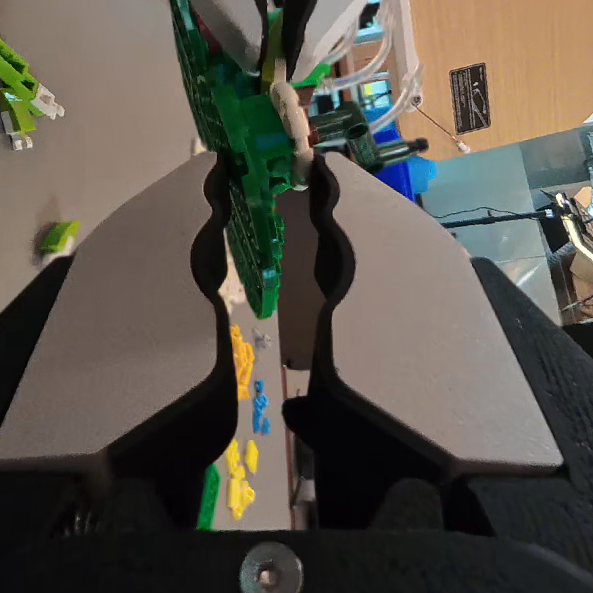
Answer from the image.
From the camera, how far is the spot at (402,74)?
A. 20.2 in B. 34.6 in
A

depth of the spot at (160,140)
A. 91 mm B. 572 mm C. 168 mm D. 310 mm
D

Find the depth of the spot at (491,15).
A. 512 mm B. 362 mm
A

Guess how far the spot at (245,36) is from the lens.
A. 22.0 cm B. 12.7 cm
B

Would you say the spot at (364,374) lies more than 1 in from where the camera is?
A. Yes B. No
A

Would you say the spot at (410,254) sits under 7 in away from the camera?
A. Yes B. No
A

